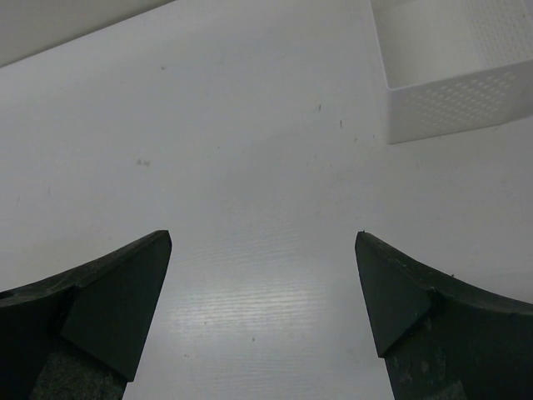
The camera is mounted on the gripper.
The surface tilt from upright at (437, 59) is 90 deg.
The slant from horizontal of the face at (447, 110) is 90 deg.
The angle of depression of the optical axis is 64 deg.
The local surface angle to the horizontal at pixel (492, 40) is 89 deg.
